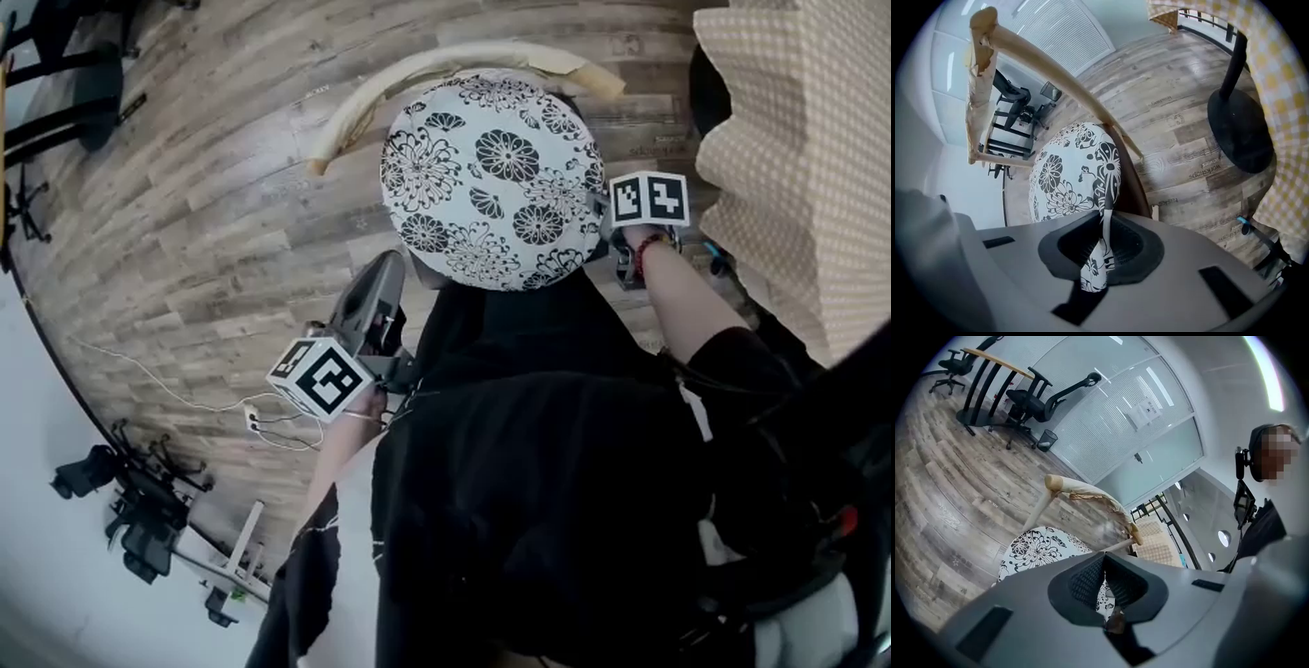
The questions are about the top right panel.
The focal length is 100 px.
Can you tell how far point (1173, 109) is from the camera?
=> About 48.3cm.
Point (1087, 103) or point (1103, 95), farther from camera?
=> Point (1103, 95).
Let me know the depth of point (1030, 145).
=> About 153.6cm.
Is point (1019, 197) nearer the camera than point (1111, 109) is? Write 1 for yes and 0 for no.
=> 0
